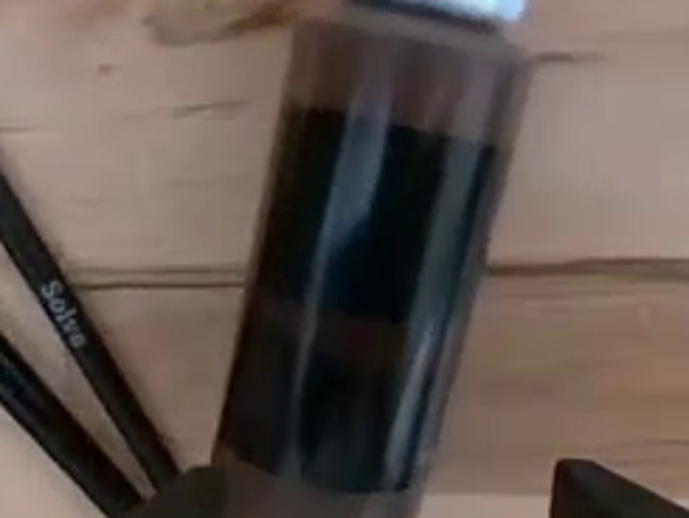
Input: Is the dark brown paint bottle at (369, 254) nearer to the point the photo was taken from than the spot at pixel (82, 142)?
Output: yep
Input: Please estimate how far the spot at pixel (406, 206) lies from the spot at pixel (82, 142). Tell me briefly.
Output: About 0.065m.
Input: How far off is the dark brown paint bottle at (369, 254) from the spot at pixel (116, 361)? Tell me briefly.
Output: They're about 0.064m apart.
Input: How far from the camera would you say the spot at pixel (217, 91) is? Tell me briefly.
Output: Roughly 0.154m from the viewpoint.
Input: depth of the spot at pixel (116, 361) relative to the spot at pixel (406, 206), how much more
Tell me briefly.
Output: Roughly 0.043m.
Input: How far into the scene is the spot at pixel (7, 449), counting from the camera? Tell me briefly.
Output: Depth: 0.167m.
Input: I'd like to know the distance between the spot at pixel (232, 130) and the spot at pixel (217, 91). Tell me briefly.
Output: Approximately 0.007m.
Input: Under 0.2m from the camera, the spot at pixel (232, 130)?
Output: yep
